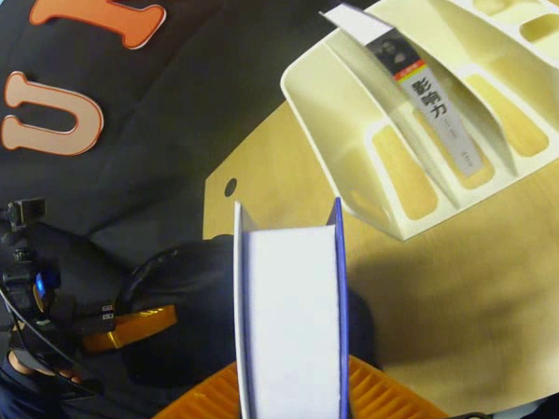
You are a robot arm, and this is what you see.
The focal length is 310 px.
Please tell me whether pixel (307, 366) or pixel (301, 210) is farther from the camera. pixel (301, 210)
Estimate the extra distance from the camera to pixel (146, 95) compared with pixel (439, 169). Measure in centimetres. 25
Could you figure out which of pixel (426, 323) and pixel (543, 232) is farther away? pixel (426, 323)
What is the true 3D distance from pixel (543, 232) to pixel (307, 366), in centimetres? 30
Is pixel (116, 201) in excess of 50 centimeters from the lens? yes
